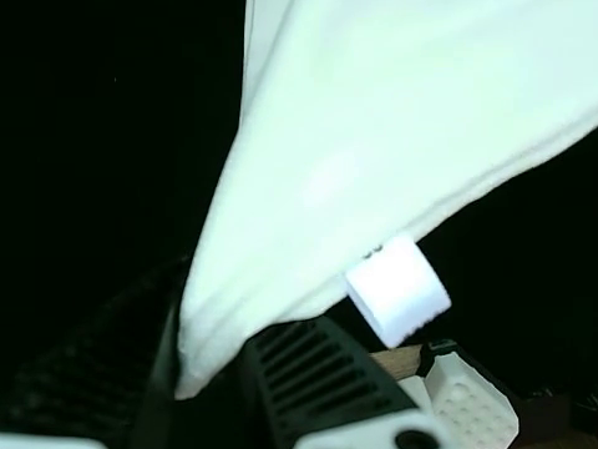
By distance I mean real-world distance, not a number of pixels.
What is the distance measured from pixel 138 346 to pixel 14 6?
13.4cm

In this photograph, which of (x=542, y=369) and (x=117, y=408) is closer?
(x=117, y=408)

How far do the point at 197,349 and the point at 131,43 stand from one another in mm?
113

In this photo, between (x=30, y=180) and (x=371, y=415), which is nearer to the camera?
(x=371, y=415)

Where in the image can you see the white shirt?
(437, 85)

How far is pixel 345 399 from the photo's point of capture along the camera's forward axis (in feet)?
0.30

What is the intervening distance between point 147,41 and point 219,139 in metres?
0.04

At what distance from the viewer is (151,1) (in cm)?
17.6

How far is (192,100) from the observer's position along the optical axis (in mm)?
192

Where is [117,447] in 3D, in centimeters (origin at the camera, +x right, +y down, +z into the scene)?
(-2.5, 3.1, 7.9)

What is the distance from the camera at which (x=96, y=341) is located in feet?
0.32

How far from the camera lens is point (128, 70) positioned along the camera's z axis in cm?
18.6

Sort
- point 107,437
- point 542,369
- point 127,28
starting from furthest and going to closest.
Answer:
point 542,369 > point 127,28 > point 107,437

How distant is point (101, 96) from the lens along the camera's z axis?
7.48 inches

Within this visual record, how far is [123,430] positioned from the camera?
3.20 inches

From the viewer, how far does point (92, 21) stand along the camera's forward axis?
0.18 m

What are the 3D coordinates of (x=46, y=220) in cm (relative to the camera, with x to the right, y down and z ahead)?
(-9.6, -0.2, 21.1)

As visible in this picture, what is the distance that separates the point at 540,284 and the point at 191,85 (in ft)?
0.57
